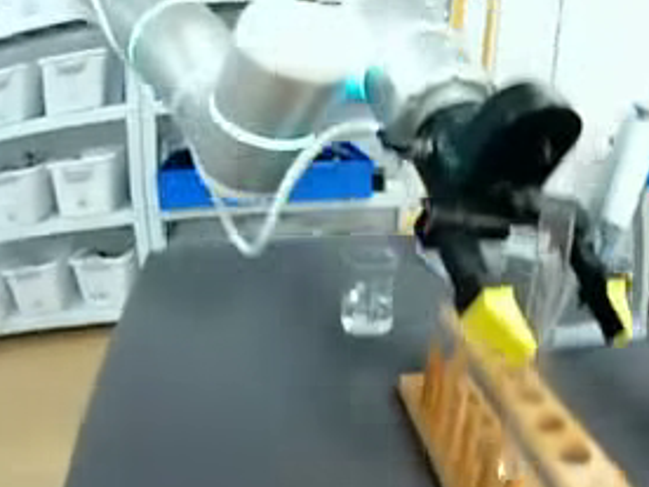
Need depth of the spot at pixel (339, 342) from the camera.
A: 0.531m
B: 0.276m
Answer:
A
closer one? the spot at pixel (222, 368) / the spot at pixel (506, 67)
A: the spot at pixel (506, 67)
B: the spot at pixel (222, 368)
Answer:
B
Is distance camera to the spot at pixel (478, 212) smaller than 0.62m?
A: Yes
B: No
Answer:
A
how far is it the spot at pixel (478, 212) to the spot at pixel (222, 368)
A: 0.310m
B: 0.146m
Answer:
A
